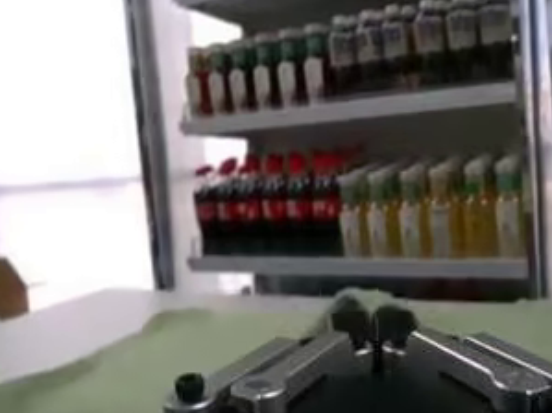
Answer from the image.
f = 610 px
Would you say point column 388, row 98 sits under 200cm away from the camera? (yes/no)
Yes.

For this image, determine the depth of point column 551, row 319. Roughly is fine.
62cm.

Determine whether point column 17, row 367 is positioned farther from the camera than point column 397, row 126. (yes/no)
No.

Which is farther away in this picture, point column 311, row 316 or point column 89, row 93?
Point column 89, row 93.

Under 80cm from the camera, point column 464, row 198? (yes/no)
No.

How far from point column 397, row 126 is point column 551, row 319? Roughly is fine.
106cm.

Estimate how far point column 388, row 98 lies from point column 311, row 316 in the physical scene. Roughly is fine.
70cm.

